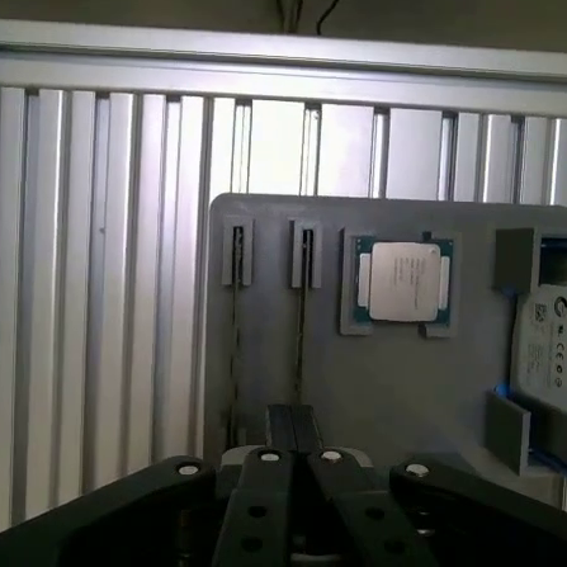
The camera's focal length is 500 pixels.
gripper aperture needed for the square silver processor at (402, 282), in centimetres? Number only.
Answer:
4
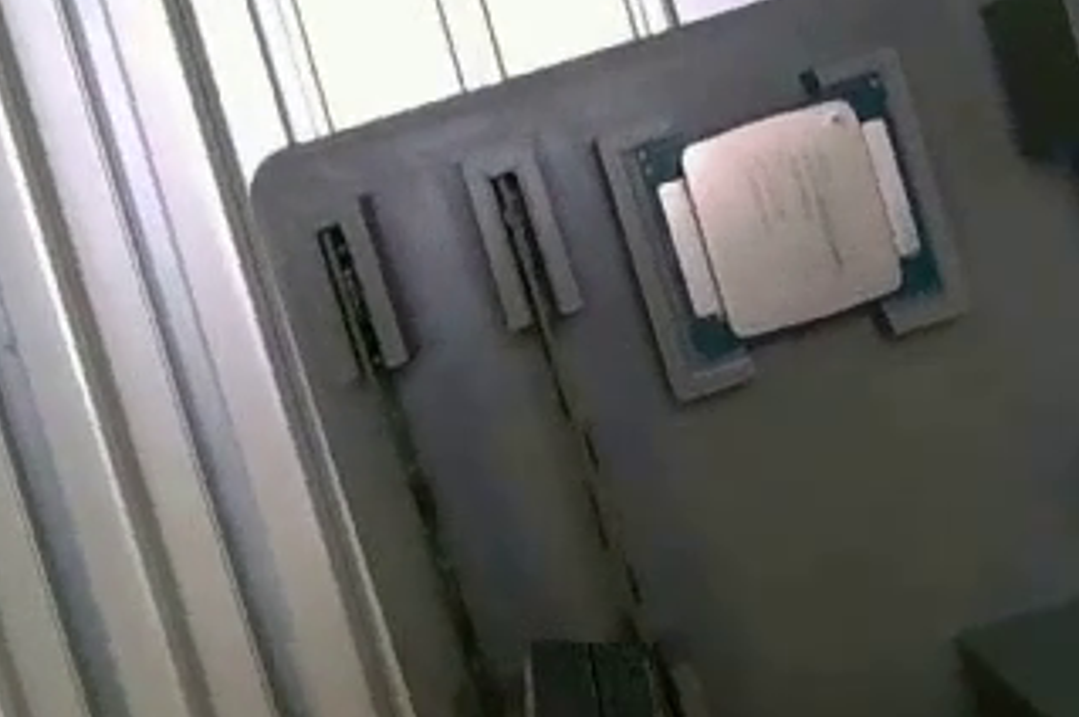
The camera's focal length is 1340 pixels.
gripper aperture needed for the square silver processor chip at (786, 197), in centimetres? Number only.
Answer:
4
